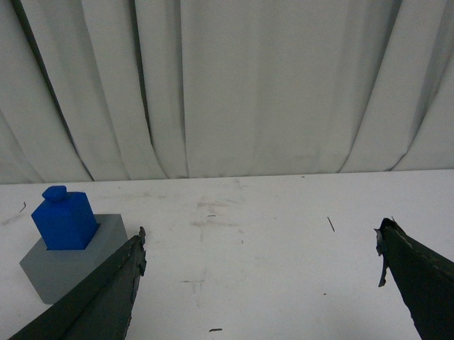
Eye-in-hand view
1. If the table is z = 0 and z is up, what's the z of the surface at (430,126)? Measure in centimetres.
11.9
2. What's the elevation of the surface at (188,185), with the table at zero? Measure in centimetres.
0.0
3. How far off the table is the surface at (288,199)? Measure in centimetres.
0.0
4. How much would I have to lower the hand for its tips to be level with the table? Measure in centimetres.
26.0
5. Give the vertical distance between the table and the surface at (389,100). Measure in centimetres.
17.8
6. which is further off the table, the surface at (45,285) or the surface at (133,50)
surface at (133,50)
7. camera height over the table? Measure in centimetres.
33.0
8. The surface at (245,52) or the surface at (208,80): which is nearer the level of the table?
surface at (208,80)
